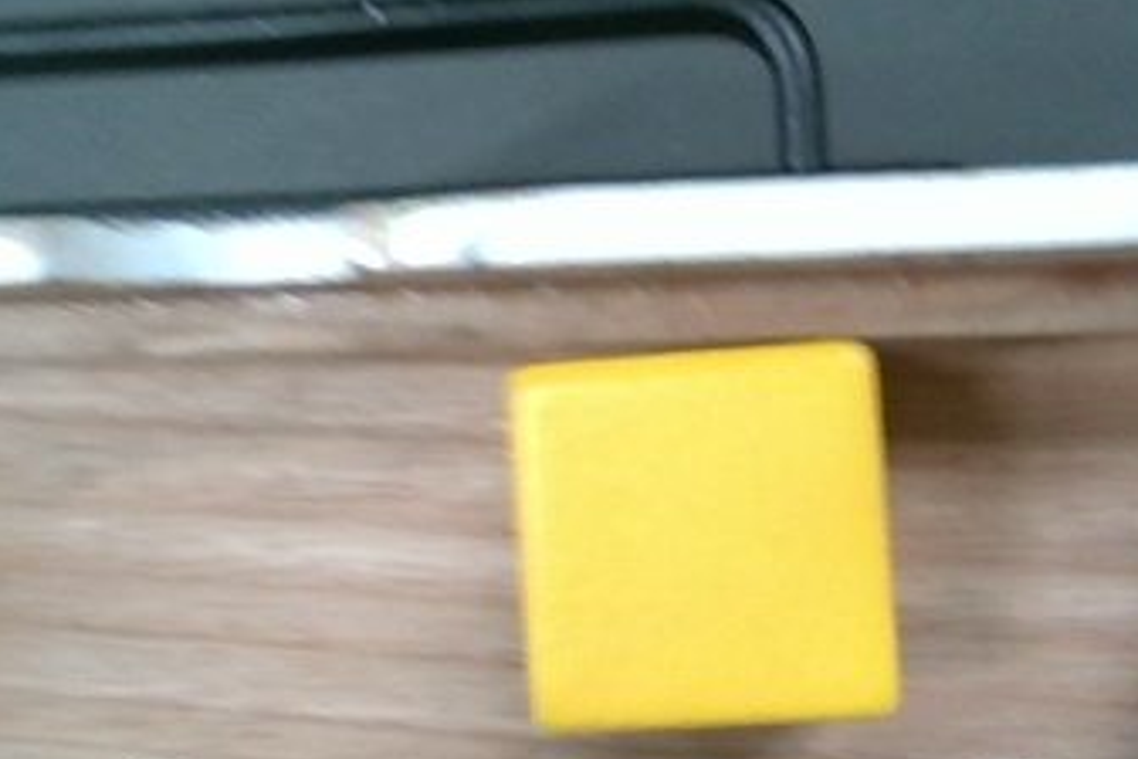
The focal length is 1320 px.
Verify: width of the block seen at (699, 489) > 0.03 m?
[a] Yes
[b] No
a

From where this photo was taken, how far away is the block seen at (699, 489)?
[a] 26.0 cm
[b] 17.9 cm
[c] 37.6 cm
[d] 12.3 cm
b

